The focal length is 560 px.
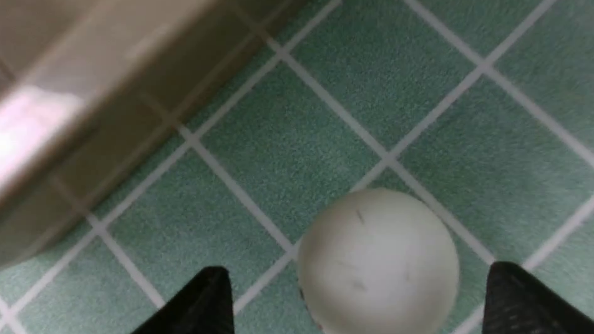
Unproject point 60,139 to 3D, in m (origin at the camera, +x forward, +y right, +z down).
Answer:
(0.090, -0.036, -0.004)

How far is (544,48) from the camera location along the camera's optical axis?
6.38 inches

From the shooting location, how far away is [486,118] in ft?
0.53

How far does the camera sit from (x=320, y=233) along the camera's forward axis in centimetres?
14.2

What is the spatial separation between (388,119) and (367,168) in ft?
0.05

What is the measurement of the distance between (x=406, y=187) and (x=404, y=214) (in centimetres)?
3.0

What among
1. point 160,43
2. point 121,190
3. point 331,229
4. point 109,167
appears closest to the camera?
point 160,43

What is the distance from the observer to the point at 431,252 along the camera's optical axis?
0.13 metres

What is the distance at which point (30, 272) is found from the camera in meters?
0.18

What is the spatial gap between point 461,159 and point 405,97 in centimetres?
2.5

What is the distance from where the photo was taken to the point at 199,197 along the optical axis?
6.97 inches

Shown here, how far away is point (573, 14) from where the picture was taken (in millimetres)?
162

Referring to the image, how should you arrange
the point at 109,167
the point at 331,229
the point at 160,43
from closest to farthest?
the point at 160,43 < the point at 331,229 < the point at 109,167

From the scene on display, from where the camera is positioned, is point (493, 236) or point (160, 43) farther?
point (493, 236)

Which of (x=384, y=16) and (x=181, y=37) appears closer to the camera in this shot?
(x=181, y=37)

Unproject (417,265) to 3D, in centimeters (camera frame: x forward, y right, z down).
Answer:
(13.1, 2.8, 2.3)

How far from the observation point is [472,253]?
0.16 meters

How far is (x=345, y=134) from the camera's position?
0.560 feet

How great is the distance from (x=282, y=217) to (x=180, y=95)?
0.05 m

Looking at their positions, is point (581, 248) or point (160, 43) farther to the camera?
point (581, 248)

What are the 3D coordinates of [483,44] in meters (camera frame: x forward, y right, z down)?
(0.166, 0.056, -0.037)

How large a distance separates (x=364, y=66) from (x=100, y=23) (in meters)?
0.10

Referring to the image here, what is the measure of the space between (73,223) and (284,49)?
8.4 cm
